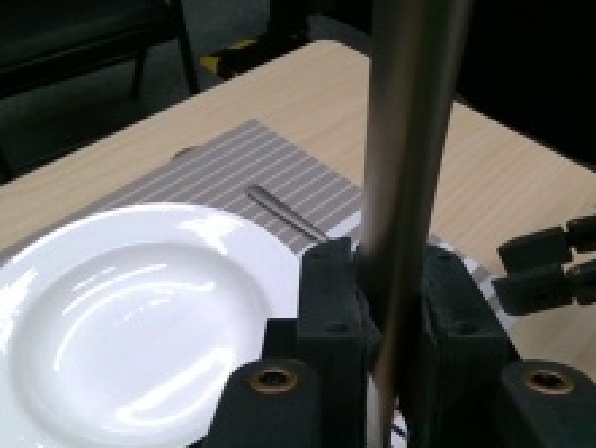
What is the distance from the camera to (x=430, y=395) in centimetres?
7.8

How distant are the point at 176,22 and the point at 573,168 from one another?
0.919m

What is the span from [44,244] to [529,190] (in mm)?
383

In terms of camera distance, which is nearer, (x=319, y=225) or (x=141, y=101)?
(x=319, y=225)

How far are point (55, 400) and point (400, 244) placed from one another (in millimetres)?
312

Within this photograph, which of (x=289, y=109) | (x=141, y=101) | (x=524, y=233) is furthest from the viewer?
(x=141, y=101)

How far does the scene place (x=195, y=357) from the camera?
363 mm

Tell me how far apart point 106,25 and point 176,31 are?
14.7 centimetres

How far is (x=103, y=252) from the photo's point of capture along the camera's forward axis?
15.65 inches

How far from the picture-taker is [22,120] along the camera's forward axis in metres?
1.600

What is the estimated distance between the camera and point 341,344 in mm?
76

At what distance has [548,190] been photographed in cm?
49.7

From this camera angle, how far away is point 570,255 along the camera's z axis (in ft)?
1.125

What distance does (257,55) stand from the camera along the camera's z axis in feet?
5.755

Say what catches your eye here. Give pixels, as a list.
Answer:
- knife (405,182)

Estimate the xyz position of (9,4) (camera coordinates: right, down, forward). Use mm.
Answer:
(-538, -409, 1148)

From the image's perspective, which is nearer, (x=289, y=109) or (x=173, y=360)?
(x=173, y=360)

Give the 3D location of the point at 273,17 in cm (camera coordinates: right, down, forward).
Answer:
(-6.6, -58.0, 169.6)
